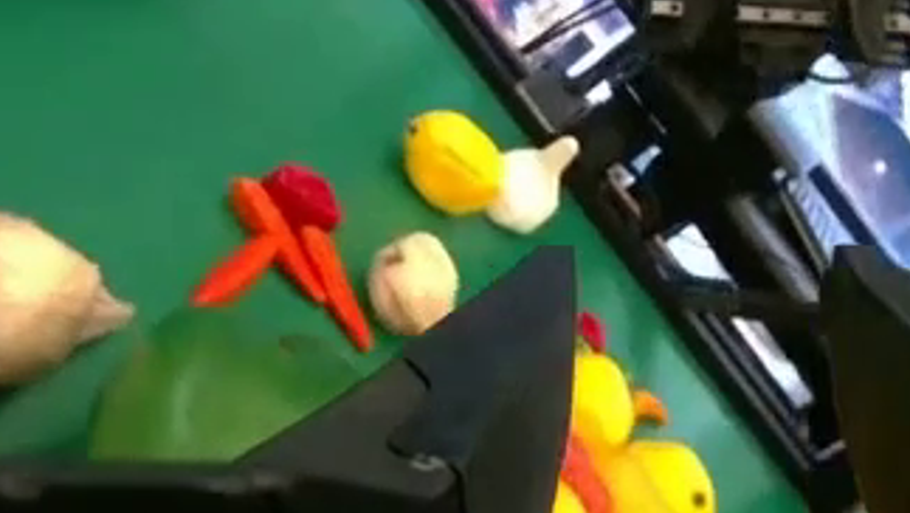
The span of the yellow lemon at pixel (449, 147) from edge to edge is 2.2 inches.
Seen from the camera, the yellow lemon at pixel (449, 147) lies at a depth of 19.9 inches.
